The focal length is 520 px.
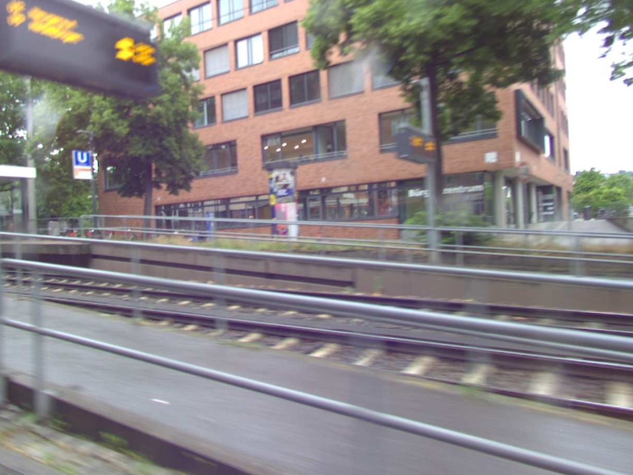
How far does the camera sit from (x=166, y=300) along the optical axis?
1106cm

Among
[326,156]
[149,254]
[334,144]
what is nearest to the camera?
[149,254]

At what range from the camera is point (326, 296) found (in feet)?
36.6

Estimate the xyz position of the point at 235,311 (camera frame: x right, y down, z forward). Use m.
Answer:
(-1.52, 1.34, 9.70)

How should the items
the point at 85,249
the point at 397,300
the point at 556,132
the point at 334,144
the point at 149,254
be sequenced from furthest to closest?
1. the point at 556,132
2. the point at 334,144
3. the point at 85,249
4. the point at 149,254
5. the point at 397,300

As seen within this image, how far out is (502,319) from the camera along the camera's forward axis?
26.5 ft

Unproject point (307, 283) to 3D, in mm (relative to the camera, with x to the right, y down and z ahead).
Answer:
(-255, 1077, 12666)

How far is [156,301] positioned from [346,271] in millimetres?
4306

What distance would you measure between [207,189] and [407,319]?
94.8 ft

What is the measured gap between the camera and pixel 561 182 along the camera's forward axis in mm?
45637

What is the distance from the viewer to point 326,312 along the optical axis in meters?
9.41

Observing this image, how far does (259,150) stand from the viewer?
33.6 metres

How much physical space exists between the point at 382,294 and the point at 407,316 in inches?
110

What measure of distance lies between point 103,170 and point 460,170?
1849cm

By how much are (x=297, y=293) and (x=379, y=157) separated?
64.0 feet

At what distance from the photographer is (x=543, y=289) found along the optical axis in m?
10.3

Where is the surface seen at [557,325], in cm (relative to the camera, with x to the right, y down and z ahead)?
(326, 118, 780)

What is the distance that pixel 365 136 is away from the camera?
30.2 m

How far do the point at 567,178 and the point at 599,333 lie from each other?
45226mm

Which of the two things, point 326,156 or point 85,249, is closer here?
point 85,249

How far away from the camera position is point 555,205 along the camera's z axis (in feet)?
139

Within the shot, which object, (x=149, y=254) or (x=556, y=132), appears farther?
(x=556, y=132)

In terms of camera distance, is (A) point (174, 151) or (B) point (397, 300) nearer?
(B) point (397, 300)
